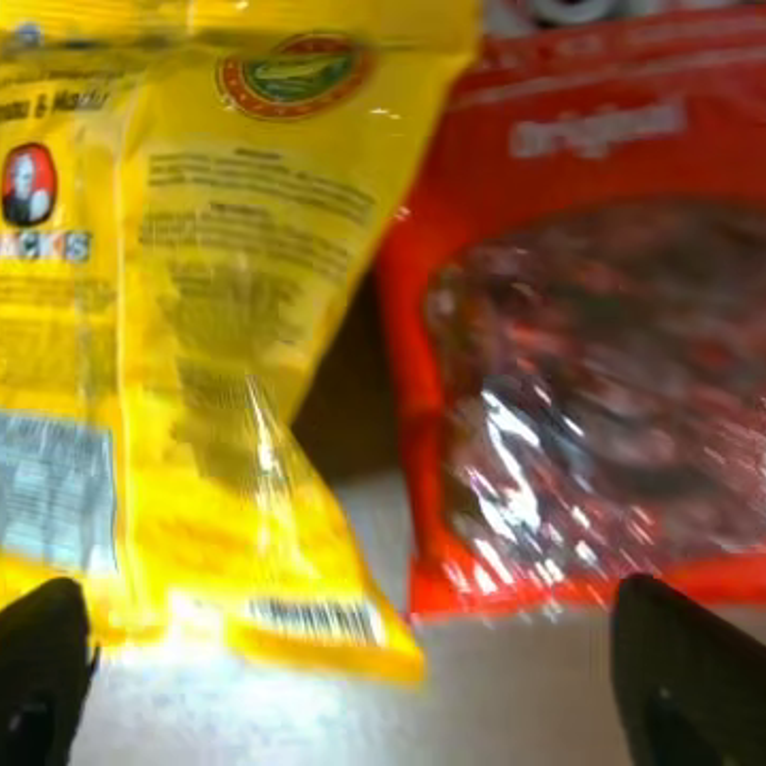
Question: answer left or right: which way must the red bag near (633, 350) move to be horizontally centred in the image?
Answer: Left.

Question: Is my hand over to the right of the yellow packet near (207, 126)?
Answer: Yes.

Question: Which direction in the image, down or up, should the yellow packet near (207, 126) be moved toward the red bag near (633, 350)?
Answer: Down.

